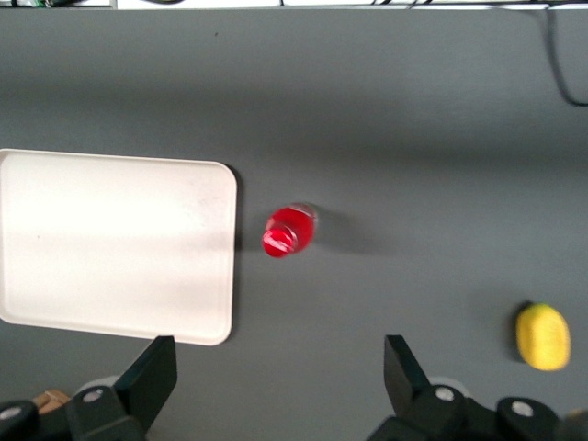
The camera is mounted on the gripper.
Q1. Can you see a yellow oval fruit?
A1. Yes

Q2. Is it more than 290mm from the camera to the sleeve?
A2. Not visible

